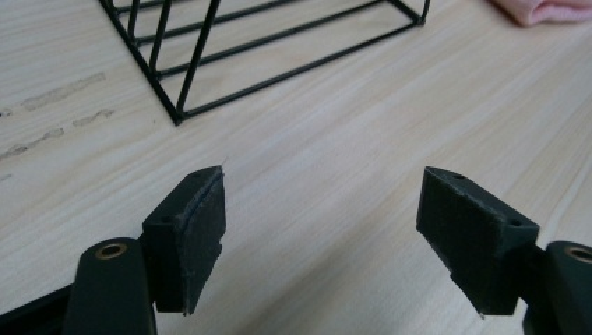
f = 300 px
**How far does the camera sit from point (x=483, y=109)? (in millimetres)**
191 mm.

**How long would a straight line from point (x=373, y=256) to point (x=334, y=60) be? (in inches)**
4.9 in.

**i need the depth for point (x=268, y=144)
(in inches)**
6.1 in.

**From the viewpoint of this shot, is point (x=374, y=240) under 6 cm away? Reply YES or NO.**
NO.

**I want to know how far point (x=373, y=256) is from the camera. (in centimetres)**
13.4 cm.

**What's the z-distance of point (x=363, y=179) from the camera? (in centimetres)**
15.4 cm.

